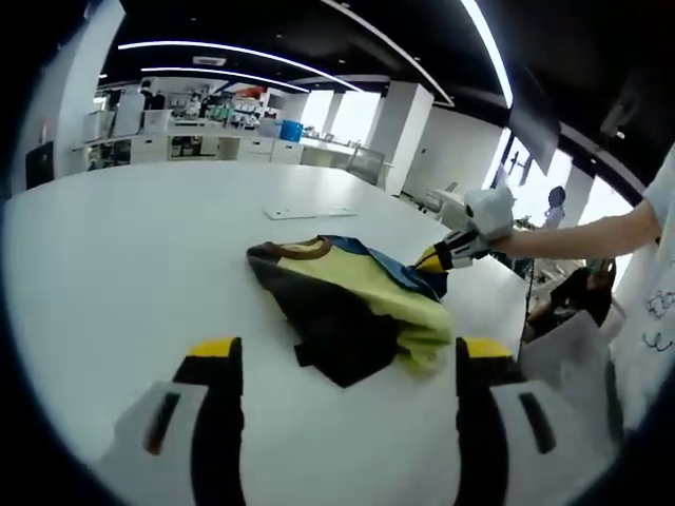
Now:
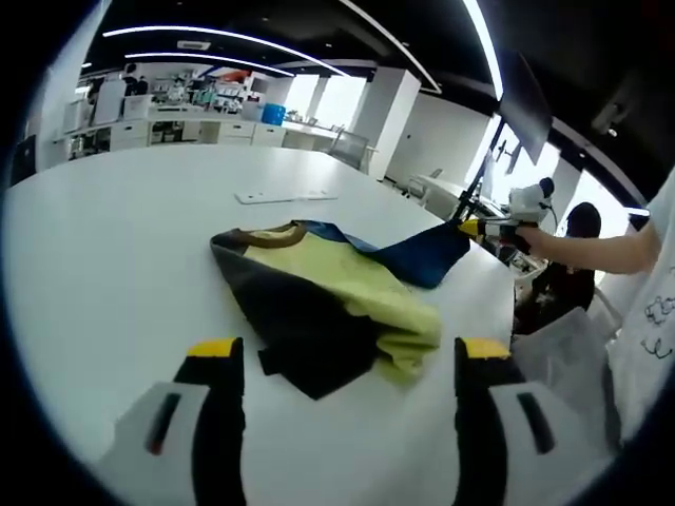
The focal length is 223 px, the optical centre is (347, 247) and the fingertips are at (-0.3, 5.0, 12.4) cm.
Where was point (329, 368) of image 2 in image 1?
[355, 361]
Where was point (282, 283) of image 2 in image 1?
[314, 287]
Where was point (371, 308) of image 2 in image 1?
[392, 308]
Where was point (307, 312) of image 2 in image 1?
[337, 312]
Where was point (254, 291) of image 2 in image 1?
[291, 295]
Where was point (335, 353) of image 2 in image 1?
[361, 348]
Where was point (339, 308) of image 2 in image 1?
[364, 308]
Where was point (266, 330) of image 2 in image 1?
[301, 328]
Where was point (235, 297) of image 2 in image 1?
[276, 300]
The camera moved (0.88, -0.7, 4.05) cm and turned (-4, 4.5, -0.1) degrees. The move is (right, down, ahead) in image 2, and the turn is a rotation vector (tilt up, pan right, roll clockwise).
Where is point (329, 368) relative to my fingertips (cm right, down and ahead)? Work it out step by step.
In image 1: (355, 361)
Lens distortion: significant, but it mostly cancels in the depth
With the camera's turn undone = (355, 361) rotated by (4, -4.5, 0.1) degrees = (337, 342)
Shift in y = 342 - 368 = -26 px
Pixels from centre = 342 - 247 = 95 px
Depth = (focal length · move down - pixels from centre · move ahead) / shift = (223 · (-0.7) - 95 · 4.05) / (-26) = (-156.1 - 384.75) / (-26) = -540.85 / (-26) = 20.8 cm
Right of the camera ≈ -1.9 cm
Down from the camera ≈ 12.7 cm
From the fingertips = (right, down, depth) - fingertips = (-1.9, 12.7, 20.8) - (-0.3, 5.0, 12.4) = (-1.6, 7.7, 8.4) cm
Is that point where the fingertips would close? no
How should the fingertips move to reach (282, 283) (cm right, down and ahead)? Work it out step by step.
In image 1: (314, 287)
Lens distortion: too large to triangulate
Estimated depth ≈ 21.6 cm
Right of the camera ≈ -6.5 cm
Down from the camera ≈ 3.6 cm
From the fingertips = (right, down, depth) - fingertips = (-6.5, 3.6, 21.6) - (-0.3, 5.0, 12.4) = (-6.2, -1.4, 9.2) cm
Is that point where the fingertips would close? no
